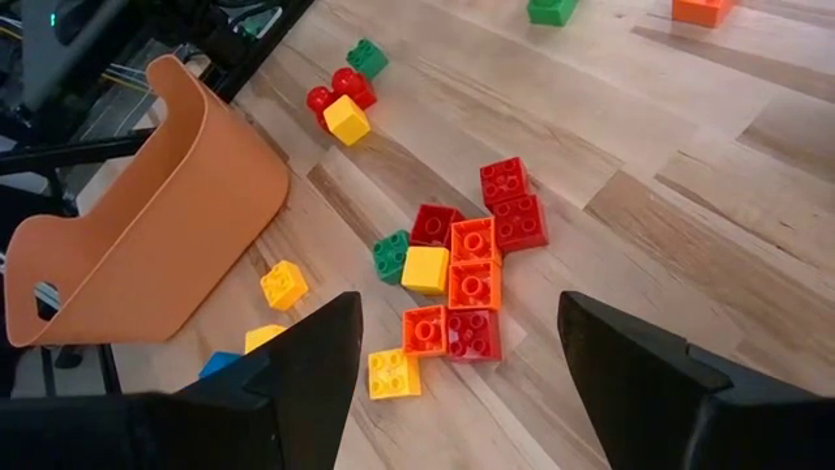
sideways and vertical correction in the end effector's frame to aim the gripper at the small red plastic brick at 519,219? 54 mm to the right, 38 mm down.
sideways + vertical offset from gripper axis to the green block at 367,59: 71 mm to the left, 73 mm up.
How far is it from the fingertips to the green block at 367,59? ~385 mm.
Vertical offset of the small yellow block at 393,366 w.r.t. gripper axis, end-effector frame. 134 mm down.
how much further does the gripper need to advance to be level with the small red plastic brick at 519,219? ~184 mm.
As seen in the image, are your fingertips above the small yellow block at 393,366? Yes.
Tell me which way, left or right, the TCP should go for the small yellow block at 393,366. Left.
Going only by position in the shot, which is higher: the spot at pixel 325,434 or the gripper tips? The gripper tips.
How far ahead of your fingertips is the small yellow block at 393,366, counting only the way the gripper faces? ~149 mm.
